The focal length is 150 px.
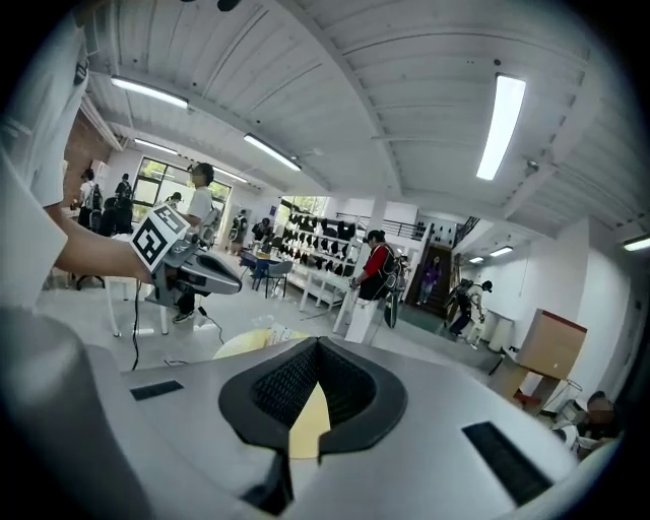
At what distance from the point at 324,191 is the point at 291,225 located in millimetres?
1317

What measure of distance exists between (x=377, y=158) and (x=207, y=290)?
2.803 metres

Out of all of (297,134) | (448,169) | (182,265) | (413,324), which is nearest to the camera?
(182,265)

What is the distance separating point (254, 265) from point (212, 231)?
1665mm

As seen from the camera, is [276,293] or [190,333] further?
[276,293]

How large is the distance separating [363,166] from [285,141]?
1.465 metres

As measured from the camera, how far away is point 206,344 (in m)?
1.235

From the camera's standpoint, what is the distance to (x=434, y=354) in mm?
2099

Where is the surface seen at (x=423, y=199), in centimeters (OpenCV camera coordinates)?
(194.8, -120.9, 254.9)

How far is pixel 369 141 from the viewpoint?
71.35 inches

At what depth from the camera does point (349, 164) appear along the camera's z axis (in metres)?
2.569

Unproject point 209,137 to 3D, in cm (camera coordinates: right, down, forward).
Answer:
(-241.4, -267.6, 231.7)

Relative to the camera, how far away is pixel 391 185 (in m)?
2.810

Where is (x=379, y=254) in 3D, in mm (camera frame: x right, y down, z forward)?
(643, -85, 1672)

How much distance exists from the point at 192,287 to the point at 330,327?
2.398 metres

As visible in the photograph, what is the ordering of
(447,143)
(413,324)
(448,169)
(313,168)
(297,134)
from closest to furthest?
1. (447,143)
2. (448,169)
3. (297,134)
4. (413,324)
5. (313,168)

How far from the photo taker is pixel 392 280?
1674 millimetres

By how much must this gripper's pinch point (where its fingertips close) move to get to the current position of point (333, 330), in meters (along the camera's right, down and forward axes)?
(0.179, 0.984, 2.101)

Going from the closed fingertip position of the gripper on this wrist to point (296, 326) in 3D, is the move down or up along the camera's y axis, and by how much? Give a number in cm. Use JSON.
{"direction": "down", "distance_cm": 88.3}

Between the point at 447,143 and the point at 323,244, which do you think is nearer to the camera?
the point at 447,143

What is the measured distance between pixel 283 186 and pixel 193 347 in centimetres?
462.2

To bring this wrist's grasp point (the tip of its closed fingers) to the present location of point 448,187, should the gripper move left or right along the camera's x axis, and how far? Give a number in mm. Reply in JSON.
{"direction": "right", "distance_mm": 2172}

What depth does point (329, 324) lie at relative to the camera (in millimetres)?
2441

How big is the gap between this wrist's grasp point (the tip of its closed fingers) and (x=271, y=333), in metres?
0.565

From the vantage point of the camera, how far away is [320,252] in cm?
324.1

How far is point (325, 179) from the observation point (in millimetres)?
3488

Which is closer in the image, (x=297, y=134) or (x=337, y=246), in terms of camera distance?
(x=297, y=134)
